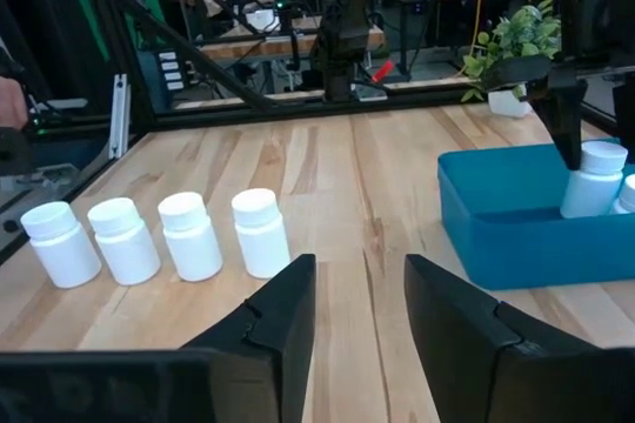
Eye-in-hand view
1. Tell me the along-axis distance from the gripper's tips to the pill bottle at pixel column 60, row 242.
0.20 metres.
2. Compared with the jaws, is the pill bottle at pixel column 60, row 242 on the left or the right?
Left.
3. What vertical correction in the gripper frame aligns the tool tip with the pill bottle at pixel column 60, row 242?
Down 0.09 metres.
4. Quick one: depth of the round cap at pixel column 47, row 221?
0.32 metres.
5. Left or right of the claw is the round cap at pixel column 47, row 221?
Left.
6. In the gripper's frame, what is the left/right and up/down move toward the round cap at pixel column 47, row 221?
Left 0.25 metres, then down 0.07 metres.
